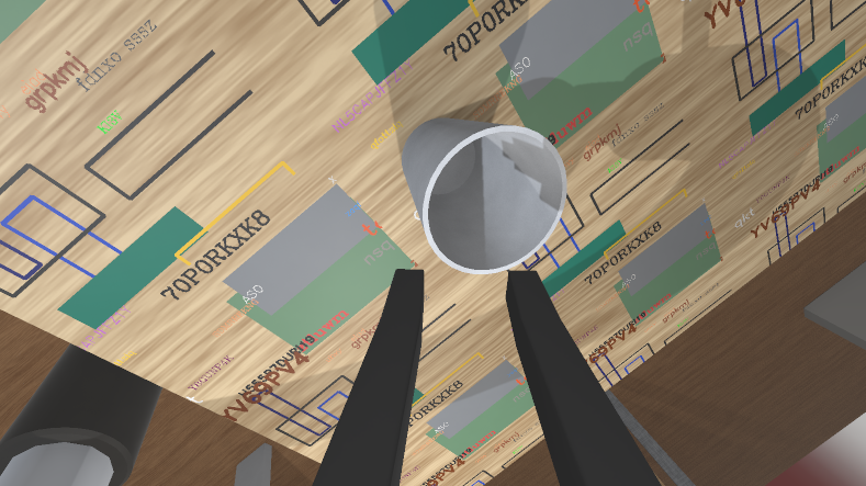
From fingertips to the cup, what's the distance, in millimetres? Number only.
169
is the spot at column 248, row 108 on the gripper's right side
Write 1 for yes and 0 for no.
0
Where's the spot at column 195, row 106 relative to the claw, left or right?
left
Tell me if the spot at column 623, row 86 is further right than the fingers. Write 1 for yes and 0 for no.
1
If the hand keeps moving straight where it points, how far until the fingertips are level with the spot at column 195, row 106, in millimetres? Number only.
141
